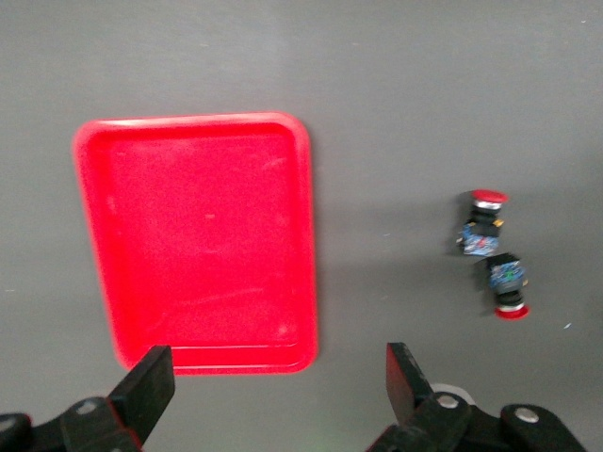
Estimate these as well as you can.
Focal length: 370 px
[INFO] remaining end effector advance to the red tray at (x=198, y=201) (meters): 0.29
[INFO] shift to point the fingers at the red tray at (x=198, y=201) (meters; count right and down as positive): -0.12, -0.07
